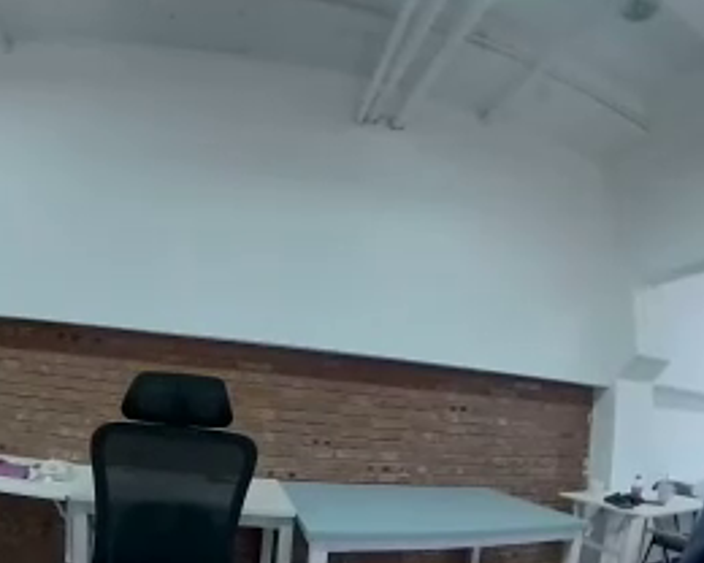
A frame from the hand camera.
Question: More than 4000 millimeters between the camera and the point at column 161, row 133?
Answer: No.

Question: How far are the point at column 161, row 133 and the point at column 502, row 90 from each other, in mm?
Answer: 1998 millimeters.

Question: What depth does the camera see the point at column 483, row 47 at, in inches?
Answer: 87.7 inches.

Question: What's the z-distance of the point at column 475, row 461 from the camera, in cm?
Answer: 215.7 centimeters.

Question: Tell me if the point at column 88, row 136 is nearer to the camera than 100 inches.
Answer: Yes.

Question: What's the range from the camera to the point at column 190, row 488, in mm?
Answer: 1056 millimeters.

